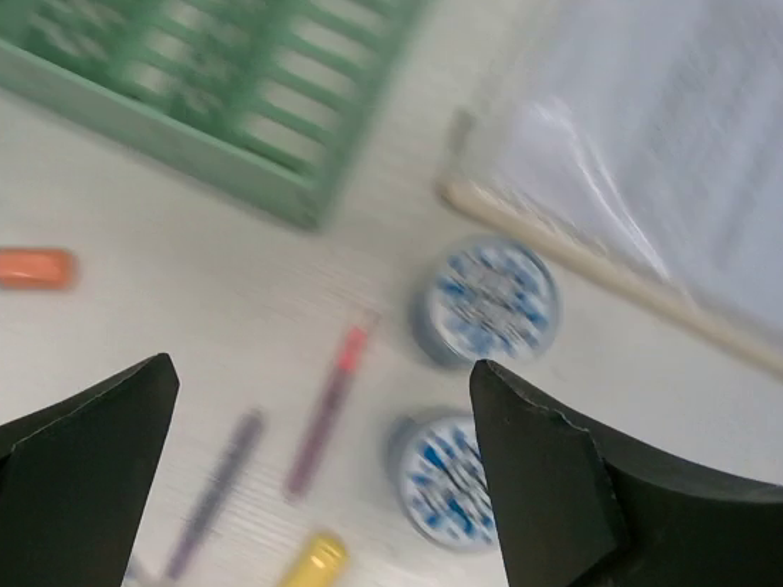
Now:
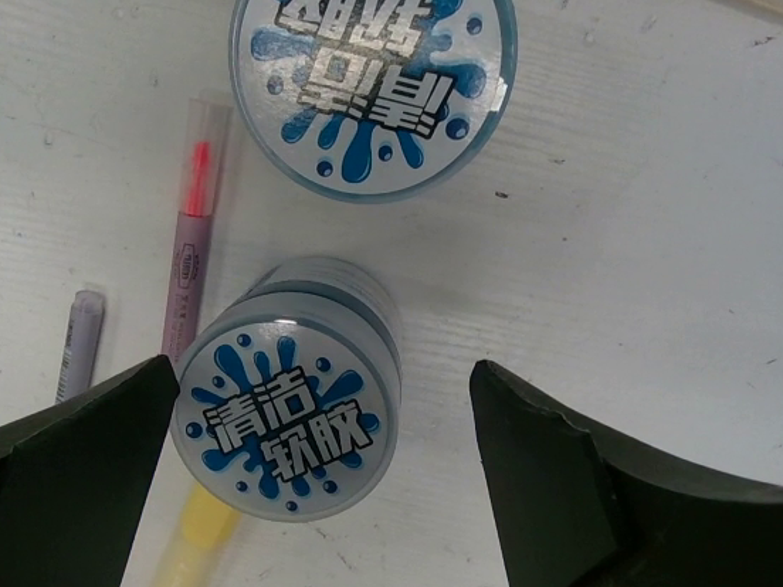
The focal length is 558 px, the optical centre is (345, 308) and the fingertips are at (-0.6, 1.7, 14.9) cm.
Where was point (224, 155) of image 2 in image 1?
[369, 340]
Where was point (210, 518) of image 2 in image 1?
out of view
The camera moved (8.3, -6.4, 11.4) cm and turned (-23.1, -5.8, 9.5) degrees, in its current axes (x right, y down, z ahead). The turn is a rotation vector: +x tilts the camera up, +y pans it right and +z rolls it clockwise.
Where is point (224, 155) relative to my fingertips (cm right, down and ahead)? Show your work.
Match in image 1: (369, 340)
Lens distortion: small
Corrected for the turn = (369, 340) rotated by (23.1, 5.8, -9.5) degrees = (415, 97)
Parallax in x = 415 − 224 = 191 px
Pixels from centre = 415 − 345 = 70 px
Depth = (focal length × move right − pixels from centre × move ahead) / parallax = (558 × 8.3 − 70 × 11.4) / 191 = (4631.4 − 798) / 191 = 3833.4 / 191 = 20.1 cm
Right of the camera = (x − centre x) × depth / focal length = (224 − 345) × 20.1 / 558 = -4.4 cm
Down from the camera = (y − centre y) × depth / focal length = (155 − 308) × 20.1 / 558 = -5.5 cm
From the fingertips = (right, down, depth) − fingertips = (-4.4, -5.5, 20.1) − (-0.6, 1.7, 14.9) = (-3.8, -7.2, 5.2) cm
Between the fingers? no
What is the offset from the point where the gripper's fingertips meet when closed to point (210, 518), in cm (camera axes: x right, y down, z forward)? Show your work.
Match in image 1: out of view, so can't triangulate
Depth ≈ 23.0 cm
Right of the camera = (x − centre x) × depth / focal length = (210 − 345) × 23.0 / 558 = -5.6 cm
Down from the camera = (y − centre y) × depth / focal length = (518 − 308) × 23.0 / 558 = 8.7 cm
From the fingertips = (right, down, depth) − fingertips = (-5.6, 8.7, 23.0) − (-0.6, 1.7, 14.9) = (-5.0, 7.0, 8.1) cm
Between the fingers? no
